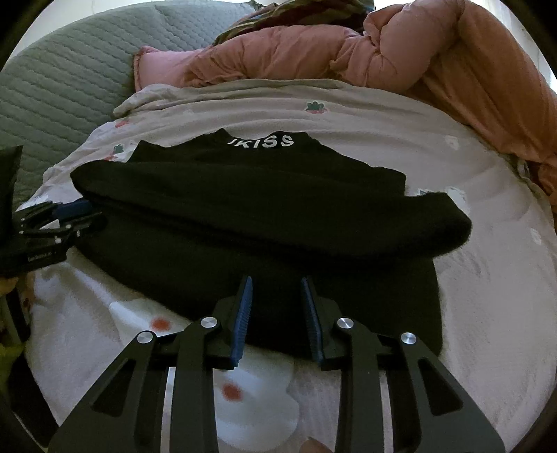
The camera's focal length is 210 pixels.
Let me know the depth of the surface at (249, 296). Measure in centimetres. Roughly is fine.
11
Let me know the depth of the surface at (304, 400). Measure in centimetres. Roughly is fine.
9
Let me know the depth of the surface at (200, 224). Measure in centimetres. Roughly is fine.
16
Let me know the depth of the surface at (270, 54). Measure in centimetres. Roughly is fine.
41
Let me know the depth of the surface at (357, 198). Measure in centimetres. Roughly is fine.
15
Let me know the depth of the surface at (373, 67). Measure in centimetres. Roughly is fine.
33
